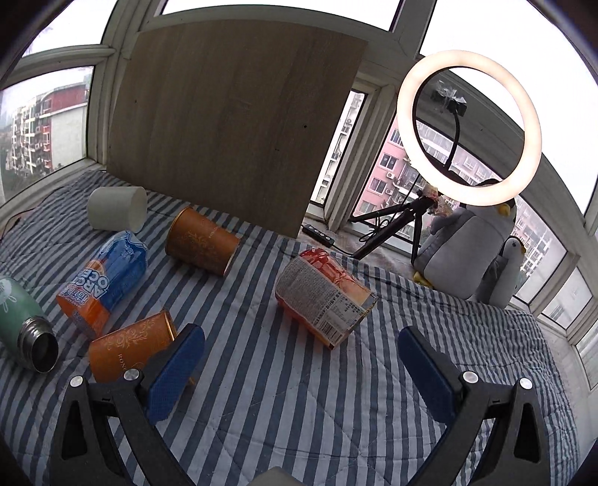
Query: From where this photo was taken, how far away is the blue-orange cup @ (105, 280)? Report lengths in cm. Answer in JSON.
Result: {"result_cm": 16.9}
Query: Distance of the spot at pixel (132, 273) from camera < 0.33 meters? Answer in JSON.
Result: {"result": true}
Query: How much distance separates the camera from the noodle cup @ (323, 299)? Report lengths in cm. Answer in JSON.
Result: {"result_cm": 22.9}
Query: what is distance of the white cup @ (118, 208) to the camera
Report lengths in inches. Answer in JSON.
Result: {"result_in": 10.0}
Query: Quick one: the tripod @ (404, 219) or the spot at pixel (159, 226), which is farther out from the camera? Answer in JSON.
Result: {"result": "tripod @ (404, 219)"}
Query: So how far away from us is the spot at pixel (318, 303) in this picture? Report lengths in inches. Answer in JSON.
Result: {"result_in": 9.1}
